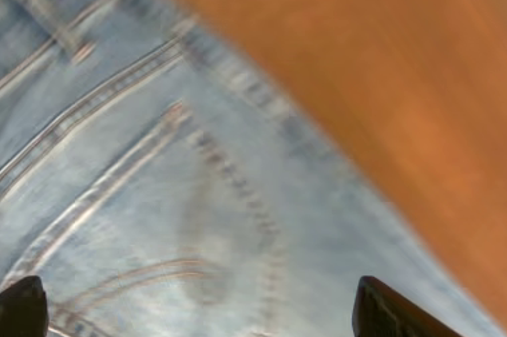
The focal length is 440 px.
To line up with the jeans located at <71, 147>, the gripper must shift left.
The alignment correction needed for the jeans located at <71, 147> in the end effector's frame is 0.077 meters left and 0.041 meters down.
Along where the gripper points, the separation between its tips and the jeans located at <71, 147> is 0.156 meters.
